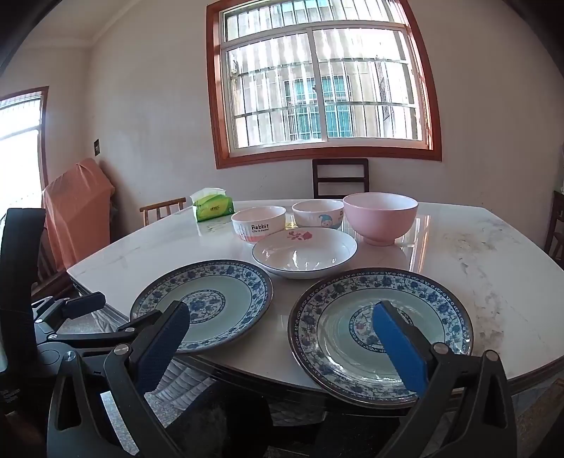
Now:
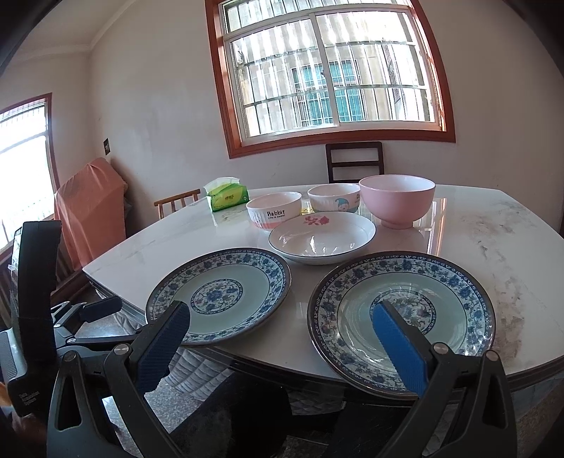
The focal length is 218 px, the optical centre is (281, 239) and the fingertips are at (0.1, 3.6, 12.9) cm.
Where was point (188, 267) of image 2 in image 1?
[172, 276]
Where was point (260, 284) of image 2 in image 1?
[242, 296]
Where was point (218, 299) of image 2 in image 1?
[201, 310]
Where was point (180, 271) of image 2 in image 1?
[164, 280]
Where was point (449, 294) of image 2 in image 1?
[428, 310]
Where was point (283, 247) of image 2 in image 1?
[266, 260]
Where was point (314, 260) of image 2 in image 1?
[296, 274]
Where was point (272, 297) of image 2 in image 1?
[254, 309]
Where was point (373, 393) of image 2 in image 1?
[352, 403]
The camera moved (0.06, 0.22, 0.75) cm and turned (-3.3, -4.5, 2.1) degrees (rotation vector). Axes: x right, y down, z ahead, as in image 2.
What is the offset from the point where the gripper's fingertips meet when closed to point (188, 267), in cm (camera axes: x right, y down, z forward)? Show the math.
Match in image 1: (172, 276)
Lens distortion: too large to triangulate
Depth ~ 32.5 cm
Right of the camera ~ -14.9 cm
Down from the camera ~ 4.5 cm
From the fingertips = (right, down, depth) - fingertips = (-14.9, 4.5, 32.5) - (0.1, 3.6, 12.9) = (-15.0, 0.9, 19.6) cm
Is that point where the fingertips would close? no
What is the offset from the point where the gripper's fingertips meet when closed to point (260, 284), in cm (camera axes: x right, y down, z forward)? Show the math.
Match in image 1: (242, 296)
Lens distortion: small
Corrected for the turn = (242, 296) rotated by (3.3, 4.5, -2.1) degrees = (262, 283)
Shift in x = 262 - 260 = 2 px, too small to triangulate
Depth ~ 27.6 cm
Right of the camera = (x - centre x) * depth / focal length = (260 - 281) * 27.6 / 218 = -2.7 cm
Down from the camera = (y - centre y) * depth / focal length = (284 - 239) * 27.6 / 218 = 5.7 cm
From the fingertips = (right, down, depth) - fingertips = (-2.7, 5.7, 27.6) - (0.1, 3.6, 12.9) = (-2.8, 2.1, 14.7) cm
Is that point where the fingertips would close? no
